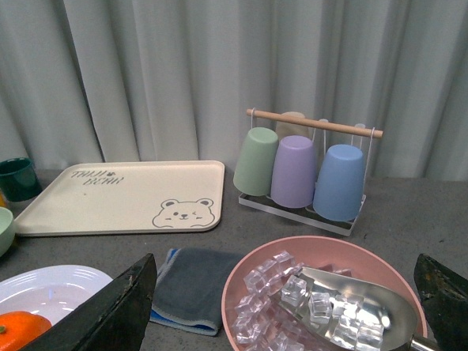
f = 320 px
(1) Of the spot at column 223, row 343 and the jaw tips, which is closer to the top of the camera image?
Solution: the jaw tips
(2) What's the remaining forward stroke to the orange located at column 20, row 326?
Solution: about 14.3 cm
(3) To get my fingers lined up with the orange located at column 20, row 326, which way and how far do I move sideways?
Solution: 26.2 cm left
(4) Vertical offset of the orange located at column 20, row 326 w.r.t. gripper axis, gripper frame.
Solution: 22.7 cm down
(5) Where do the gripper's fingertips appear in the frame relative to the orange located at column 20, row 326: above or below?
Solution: above
